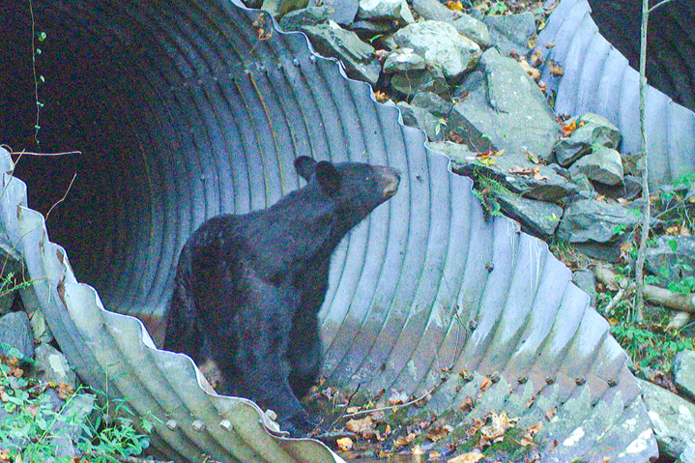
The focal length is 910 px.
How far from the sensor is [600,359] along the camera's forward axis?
17.5ft

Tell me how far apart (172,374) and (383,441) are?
1.78 m

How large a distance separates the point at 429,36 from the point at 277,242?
2082mm

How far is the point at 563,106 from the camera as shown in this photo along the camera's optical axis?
7588mm

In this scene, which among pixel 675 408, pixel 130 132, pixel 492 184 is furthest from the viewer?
pixel 130 132

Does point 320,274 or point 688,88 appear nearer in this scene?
point 320,274

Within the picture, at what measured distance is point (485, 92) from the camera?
7.17 m

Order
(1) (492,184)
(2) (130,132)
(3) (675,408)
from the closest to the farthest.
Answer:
(3) (675,408)
(1) (492,184)
(2) (130,132)

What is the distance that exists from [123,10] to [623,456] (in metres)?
4.79

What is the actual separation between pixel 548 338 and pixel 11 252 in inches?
122

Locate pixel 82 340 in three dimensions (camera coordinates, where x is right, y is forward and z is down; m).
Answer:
(-1.30, 4.47, 0.54)

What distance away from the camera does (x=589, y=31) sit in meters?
7.83

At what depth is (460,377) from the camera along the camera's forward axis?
18.7 feet

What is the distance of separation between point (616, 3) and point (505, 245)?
3.95m

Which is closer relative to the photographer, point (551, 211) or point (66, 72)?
point (551, 211)

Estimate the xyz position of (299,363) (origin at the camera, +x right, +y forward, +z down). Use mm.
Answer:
(-330, 6181, 904)

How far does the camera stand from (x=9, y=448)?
3.82 m

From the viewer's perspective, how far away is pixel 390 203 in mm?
6417

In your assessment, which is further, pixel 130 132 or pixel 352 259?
pixel 130 132

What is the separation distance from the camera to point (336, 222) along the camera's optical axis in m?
6.57

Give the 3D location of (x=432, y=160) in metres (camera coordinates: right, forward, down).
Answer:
(0.58, 6.22, -0.47)

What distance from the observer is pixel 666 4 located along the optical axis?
860cm

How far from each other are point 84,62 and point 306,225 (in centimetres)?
248
